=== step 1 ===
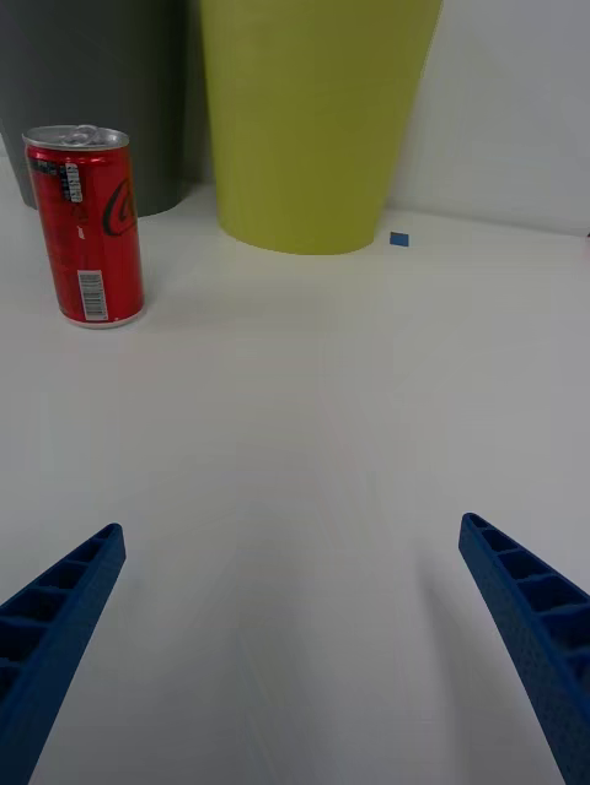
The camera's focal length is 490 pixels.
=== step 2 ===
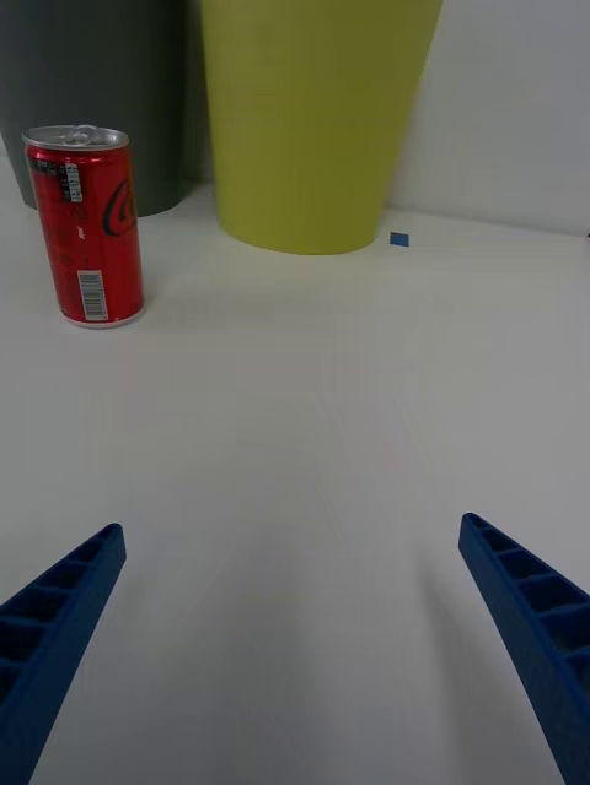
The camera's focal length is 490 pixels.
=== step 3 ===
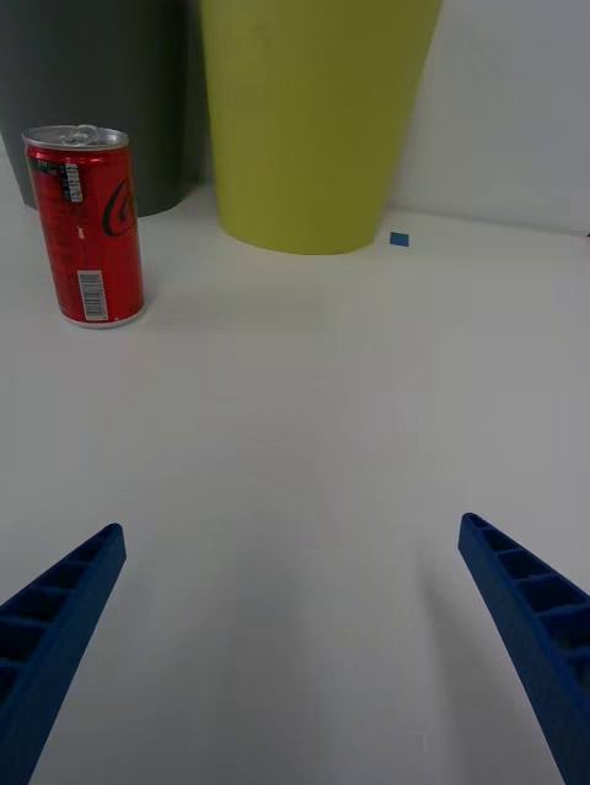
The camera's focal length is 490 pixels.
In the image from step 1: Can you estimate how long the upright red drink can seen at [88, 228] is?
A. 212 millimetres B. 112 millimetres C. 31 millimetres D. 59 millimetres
B. 112 millimetres
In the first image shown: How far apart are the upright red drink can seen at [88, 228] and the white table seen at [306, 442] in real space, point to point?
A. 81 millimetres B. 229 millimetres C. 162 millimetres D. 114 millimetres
C. 162 millimetres
